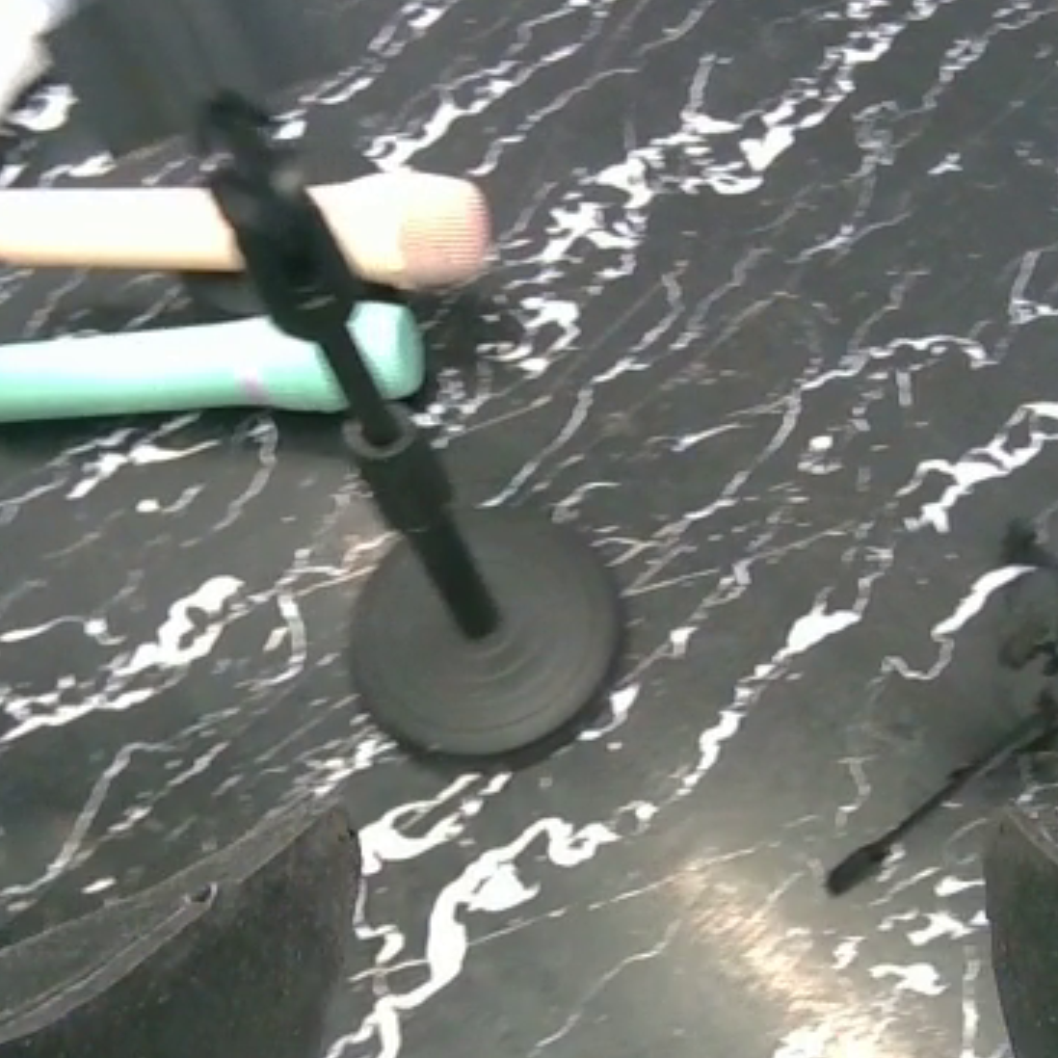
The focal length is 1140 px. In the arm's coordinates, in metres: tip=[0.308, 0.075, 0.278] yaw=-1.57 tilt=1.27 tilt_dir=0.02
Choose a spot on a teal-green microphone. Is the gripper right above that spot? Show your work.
Teal-green microphone: at (232, 362)
Where the gripper would land: (706, 1039)
Offset right in the picture ≈ -0.194 m
Offset up in the picture ≈ 0.262 m
Picture right, in the arm's axes = (cos(yaw), sin(yaw)) = (cos(-1.57), sin(-1.57)) = (0.001, -1.000)
Picture up, in the arm's axes = (-sin(yaw), cos(yaw)) = (1.000, 0.001)
Move = offset right × picture right + offset up × picture up = -0.194 × (0.001, -1.000) + 0.262 × (1.000, 0.001) = (0.262, 0.194) m
Goal = tip + move = (0.308, 0.075) + (0.262, 0.194) = (0.570, 0.269) m
Distance to move = √(0.262² + 0.194²) = 0.326 m
Lined up (within 0.02 m)? 0.326 ≥ 0.02, so no
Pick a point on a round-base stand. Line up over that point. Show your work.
Round-base stand: at (504, 698)
Where the gripper would land: (706, 1039)
Offset right in the picture ≈ -0.075 m
Offset up in the picture ≈ 0.120 m
Picture right, in the arm's axes = (cos(yaw), sin(yaw)) = (cos(-1.57), sin(-1.57)) = (0.001, -1.000)
Picture up, in the arm's axes = (-sin(yaw), cos(yaw)) = (1.000, 0.001)
Move = offset right × picture right + offset up × picture up = -0.075 × (0.001, -1.000) + 0.120 × (1.000, 0.001) = (0.120, 0.075) m
Goal = tip + move = (0.308, 0.075) + (0.120, 0.075) = (0.428, 0.150) m
Distance to move = √(0.120² + 0.075²) = 0.142 m
Lined up before moving (within 0.02 m)? 0.142 ≥ 0.02, so no
